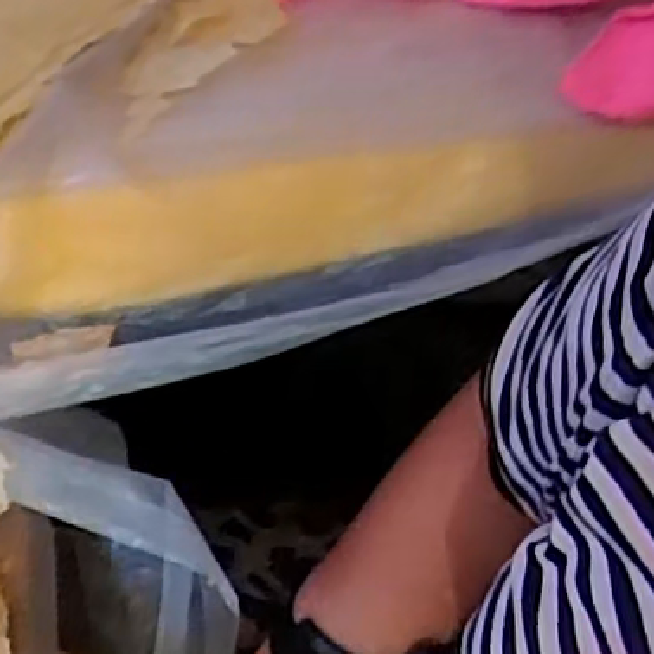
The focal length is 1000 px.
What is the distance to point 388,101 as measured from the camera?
0.571 m

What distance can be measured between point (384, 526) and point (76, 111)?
0.912ft

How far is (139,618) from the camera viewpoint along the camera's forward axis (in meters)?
0.560

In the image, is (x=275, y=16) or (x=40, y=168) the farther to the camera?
(x=275, y=16)

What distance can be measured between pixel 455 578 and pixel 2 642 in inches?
8.65

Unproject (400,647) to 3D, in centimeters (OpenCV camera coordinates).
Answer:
(3.7, 15.9, 50.3)

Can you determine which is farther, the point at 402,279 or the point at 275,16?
the point at 275,16

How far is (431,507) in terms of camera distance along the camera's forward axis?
508 mm

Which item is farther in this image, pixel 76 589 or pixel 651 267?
pixel 76 589

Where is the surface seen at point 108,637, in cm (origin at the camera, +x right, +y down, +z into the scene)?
(-12.0, 17.0, 56.2)

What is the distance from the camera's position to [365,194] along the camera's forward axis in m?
0.555

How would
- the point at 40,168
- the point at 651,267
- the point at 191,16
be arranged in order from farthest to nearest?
the point at 191,16
the point at 40,168
the point at 651,267

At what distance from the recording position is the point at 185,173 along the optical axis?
0.540 m

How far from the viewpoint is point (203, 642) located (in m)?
0.545

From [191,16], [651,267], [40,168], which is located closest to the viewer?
[651,267]

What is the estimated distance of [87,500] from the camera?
0.544 m

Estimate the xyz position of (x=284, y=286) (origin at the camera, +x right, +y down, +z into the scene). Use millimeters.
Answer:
(-24, -23, 561)

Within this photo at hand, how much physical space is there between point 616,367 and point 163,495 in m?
0.301

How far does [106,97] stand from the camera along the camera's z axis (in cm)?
55.8

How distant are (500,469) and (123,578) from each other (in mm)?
229

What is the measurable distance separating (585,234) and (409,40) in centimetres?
16.6

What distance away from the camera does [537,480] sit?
417 mm

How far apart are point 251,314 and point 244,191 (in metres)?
0.067
